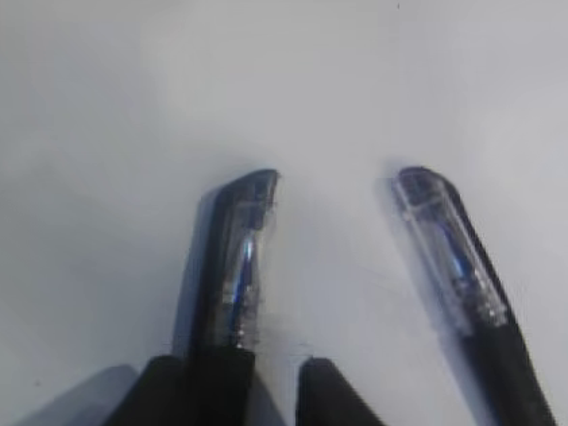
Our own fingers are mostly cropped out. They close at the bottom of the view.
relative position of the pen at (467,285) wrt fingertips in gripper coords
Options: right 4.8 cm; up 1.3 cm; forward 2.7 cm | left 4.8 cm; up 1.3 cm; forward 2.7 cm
right 4.8 cm; up 1.3 cm; forward 2.7 cm
